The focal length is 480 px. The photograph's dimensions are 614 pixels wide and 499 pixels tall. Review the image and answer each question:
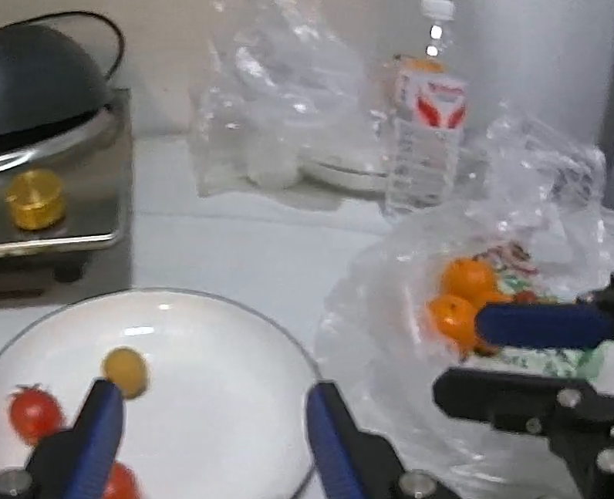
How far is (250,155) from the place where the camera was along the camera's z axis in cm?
48.3

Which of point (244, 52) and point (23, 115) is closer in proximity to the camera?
point (23, 115)

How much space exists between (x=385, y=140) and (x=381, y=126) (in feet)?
0.063

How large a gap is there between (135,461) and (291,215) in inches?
12.15

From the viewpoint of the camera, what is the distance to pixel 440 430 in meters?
0.241

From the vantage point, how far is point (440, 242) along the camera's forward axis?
1.230 feet

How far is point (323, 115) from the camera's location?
407 mm

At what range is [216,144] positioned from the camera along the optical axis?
0.463m

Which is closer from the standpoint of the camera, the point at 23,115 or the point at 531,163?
the point at 23,115

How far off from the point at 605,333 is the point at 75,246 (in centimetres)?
28.8

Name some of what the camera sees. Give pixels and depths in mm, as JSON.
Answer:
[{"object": "open plastic bag", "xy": [400, 272], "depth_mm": 273}, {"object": "white plate", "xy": [215, 457], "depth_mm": 212}]

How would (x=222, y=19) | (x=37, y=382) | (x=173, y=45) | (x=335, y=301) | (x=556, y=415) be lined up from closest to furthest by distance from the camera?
(x=556, y=415)
(x=37, y=382)
(x=335, y=301)
(x=222, y=19)
(x=173, y=45)

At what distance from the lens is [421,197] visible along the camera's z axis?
17.67 inches

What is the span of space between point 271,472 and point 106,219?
0.619ft

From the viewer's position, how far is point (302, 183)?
544 millimetres

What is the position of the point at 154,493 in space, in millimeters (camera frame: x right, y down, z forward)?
(-66, 112, 188)

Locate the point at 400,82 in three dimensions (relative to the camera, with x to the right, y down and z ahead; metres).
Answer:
(0.092, -0.155, 0.420)

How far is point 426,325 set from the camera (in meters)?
0.264
